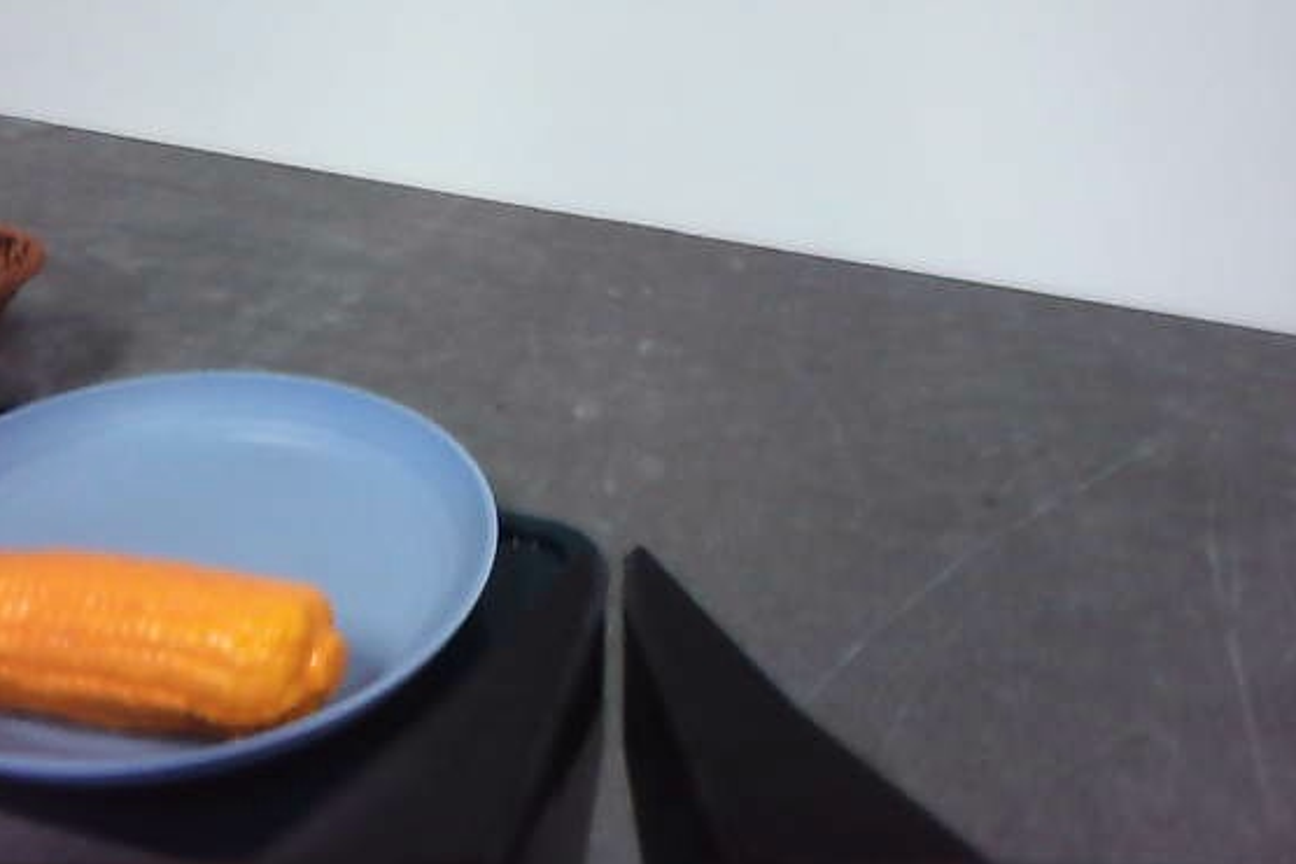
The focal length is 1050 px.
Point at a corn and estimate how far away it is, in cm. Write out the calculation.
Position in the image: (101, 639)
Edges: (90, 722), (110, 556)
Apparent size = √((110 - 90)² + (722 - 556)²) = 167 px
Real size ≈ 4.3 cm
Distance = focal length · real size / apparent size = 1050 · 4.3 / 167 = 27.0 cm
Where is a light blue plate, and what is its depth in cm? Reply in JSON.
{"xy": [322, 483], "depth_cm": 40.0}
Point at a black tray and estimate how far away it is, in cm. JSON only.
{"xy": [462, 783], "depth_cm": 7.3}
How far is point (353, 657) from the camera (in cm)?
33.0
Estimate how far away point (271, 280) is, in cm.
59.0
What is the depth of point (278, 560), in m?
0.370
